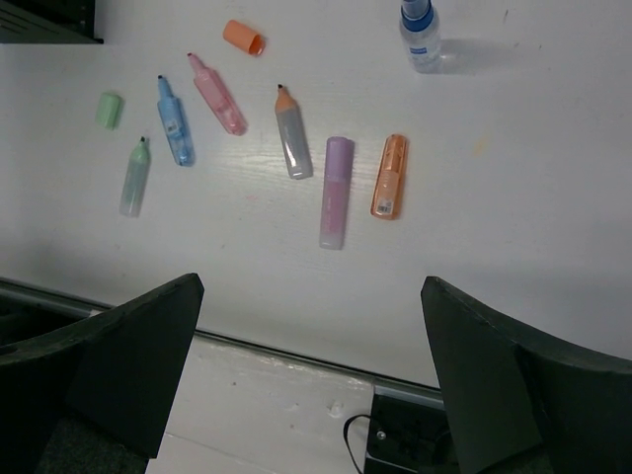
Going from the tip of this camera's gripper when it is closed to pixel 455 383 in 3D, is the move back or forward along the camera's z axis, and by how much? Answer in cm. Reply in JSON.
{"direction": "back", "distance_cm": 3.8}

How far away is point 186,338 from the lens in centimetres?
13.6

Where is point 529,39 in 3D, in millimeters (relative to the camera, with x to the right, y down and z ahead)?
(186, -177, 348)

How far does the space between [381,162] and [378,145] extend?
0.02m

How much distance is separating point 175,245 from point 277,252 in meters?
0.14

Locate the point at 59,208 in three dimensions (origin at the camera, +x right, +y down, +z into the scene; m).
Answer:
(-0.377, -0.036, 0.545)

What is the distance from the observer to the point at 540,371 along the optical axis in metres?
0.07

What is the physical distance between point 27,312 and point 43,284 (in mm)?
44

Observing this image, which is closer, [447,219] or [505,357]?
[505,357]

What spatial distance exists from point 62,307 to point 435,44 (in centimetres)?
58.5

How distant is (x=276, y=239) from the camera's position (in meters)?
0.44

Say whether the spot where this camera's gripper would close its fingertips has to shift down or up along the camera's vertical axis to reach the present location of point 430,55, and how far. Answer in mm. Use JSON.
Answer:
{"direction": "up", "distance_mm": 174}

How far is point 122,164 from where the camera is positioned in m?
0.50

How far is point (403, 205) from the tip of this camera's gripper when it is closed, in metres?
0.27

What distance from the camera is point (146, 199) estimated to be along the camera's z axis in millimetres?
496

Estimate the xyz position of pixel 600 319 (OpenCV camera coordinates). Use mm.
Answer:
(253, 78, 351)

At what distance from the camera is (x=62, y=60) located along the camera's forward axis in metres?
0.52

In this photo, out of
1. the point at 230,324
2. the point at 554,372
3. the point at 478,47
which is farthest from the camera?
the point at 230,324

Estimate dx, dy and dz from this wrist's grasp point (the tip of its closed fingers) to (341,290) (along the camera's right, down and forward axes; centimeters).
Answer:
(2.4, 4.3, 27.7)

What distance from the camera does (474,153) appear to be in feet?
1.22

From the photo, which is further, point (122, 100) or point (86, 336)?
point (122, 100)

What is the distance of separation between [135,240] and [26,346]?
0.47 m

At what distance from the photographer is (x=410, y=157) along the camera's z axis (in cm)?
39.0

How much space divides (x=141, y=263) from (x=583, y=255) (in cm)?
50.3

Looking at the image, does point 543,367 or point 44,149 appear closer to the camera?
point 543,367

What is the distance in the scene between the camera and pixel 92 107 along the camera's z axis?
510mm

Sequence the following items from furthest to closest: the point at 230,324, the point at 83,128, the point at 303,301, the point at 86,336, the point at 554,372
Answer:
1. the point at 83,128
2. the point at 230,324
3. the point at 303,301
4. the point at 86,336
5. the point at 554,372
